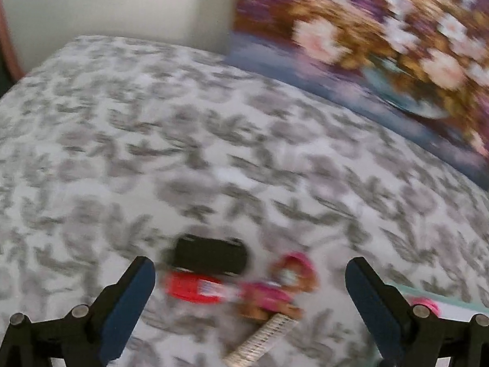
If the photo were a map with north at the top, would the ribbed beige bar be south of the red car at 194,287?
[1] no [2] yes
[2] yes
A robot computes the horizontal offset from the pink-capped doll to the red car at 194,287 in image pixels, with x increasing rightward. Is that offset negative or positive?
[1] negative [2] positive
[1] negative
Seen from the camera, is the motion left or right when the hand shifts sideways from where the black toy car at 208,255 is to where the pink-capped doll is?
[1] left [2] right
[2] right
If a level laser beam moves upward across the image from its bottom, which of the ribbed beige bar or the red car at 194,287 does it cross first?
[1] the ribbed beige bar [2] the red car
[1] the ribbed beige bar
